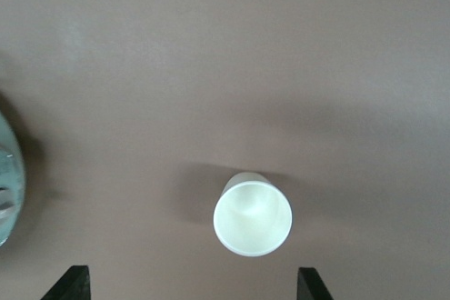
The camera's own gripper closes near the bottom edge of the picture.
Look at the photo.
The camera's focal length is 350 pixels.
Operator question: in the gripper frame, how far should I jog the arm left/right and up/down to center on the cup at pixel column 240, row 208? The gripper should go 3.8 cm right and 2.1 cm down.
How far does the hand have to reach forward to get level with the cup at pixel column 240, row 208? 23.5 cm ahead.
